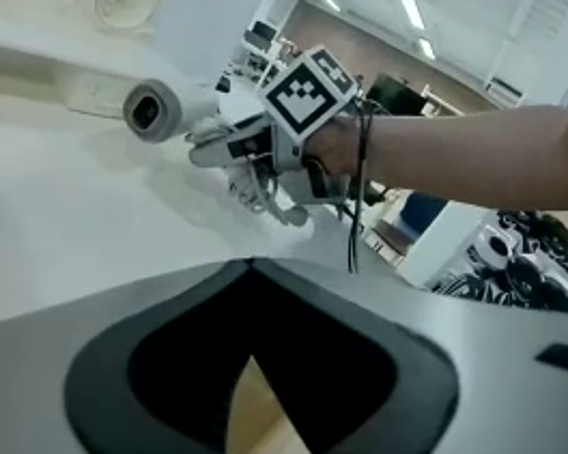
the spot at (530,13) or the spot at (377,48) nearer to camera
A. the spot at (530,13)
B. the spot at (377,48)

A

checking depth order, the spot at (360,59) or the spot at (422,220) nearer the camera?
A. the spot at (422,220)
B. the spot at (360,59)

A

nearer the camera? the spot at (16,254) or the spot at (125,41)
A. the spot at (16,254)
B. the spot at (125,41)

A

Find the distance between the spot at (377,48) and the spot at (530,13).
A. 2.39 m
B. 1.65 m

A

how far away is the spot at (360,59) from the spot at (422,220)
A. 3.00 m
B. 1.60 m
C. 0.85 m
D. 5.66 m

A

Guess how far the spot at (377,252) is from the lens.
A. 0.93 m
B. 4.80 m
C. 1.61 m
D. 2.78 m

D

